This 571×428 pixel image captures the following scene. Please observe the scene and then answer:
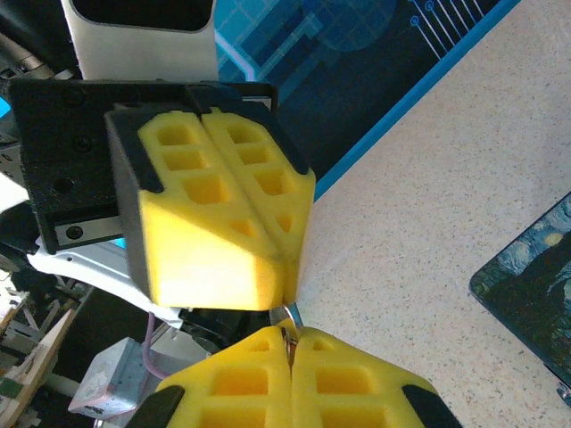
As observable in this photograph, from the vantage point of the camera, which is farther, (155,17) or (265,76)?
(265,76)

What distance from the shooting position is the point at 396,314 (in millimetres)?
401

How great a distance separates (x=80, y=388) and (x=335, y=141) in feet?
2.620

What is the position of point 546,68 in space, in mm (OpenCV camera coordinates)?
(352, -203, 468)

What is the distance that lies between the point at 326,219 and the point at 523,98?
34.2 cm

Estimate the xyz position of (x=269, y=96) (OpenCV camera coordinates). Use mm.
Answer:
(-8, -56, 162)

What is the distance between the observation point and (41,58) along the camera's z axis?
0.164 meters

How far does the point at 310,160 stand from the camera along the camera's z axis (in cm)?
76.2

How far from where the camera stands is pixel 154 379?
0.724 meters

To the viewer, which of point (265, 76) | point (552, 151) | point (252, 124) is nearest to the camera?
point (252, 124)

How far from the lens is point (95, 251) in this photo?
415 mm

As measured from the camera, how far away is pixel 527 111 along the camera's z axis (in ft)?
1.460

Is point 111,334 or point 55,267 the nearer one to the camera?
point 55,267

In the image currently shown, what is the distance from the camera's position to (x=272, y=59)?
66.0 cm

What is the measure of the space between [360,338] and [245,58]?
52.8 centimetres

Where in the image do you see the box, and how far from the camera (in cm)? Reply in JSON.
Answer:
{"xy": [535, 285], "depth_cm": 23.9}

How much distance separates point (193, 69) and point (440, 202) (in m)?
0.401

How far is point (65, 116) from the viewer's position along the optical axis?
0.108 meters
